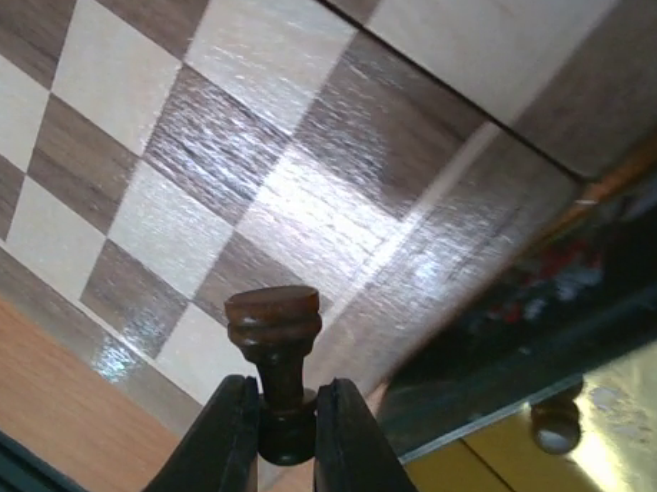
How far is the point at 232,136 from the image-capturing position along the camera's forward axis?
12.9 cm

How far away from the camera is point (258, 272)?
14.5cm

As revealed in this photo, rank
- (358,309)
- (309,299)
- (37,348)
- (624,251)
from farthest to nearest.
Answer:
1. (37,348)
2. (358,309)
3. (624,251)
4. (309,299)

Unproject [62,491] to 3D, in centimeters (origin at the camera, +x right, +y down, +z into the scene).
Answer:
(-13.6, 12.5, 28.2)

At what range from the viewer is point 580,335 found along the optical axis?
0.335 ft

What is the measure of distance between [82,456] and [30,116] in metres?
0.177

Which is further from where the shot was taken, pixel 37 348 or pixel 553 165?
pixel 37 348

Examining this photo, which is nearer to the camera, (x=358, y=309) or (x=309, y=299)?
(x=309, y=299)

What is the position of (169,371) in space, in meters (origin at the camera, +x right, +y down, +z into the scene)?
(-0.050, 0.039, 0.174)

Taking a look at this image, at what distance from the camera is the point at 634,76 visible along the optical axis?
0.099 m

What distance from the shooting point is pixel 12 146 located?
15.2cm

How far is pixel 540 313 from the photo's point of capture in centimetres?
12.0

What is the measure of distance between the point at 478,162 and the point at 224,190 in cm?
6.0

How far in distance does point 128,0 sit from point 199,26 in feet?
0.062

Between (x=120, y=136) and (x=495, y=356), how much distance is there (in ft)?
0.336

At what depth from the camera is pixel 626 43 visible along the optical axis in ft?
0.320

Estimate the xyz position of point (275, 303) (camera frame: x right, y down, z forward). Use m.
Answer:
(-0.009, 0.009, 0.091)

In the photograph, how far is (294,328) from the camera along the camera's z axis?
9.0 cm

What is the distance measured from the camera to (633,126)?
103mm

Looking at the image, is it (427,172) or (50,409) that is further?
(50,409)

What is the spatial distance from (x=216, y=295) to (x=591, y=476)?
118mm

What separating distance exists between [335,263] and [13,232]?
0.106 meters

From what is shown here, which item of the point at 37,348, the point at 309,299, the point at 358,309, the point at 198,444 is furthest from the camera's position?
the point at 37,348
